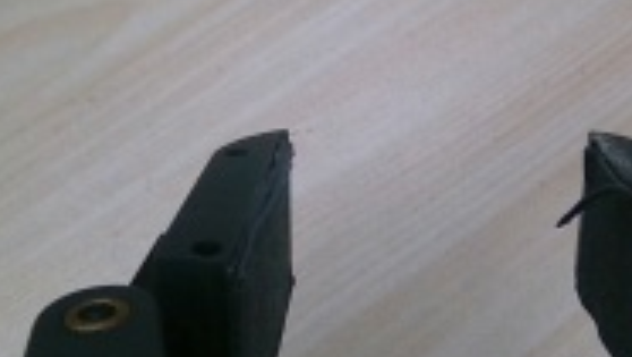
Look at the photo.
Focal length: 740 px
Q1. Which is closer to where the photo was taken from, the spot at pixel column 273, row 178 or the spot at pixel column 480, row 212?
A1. the spot at pixel column 273, row 178

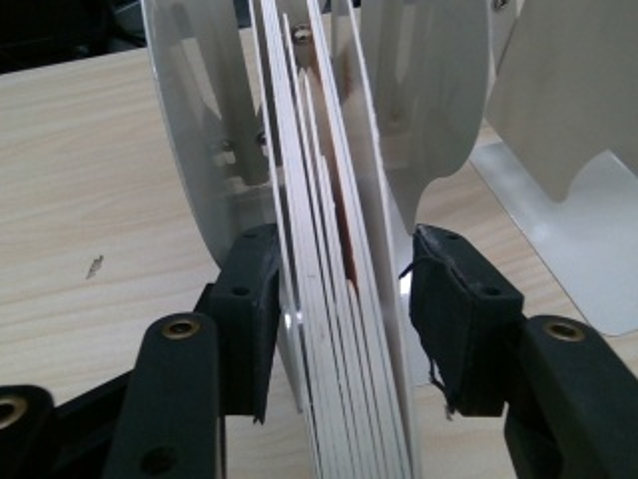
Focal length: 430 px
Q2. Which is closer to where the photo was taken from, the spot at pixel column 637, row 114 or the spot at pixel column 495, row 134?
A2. the spot at pixel column 637, row 114

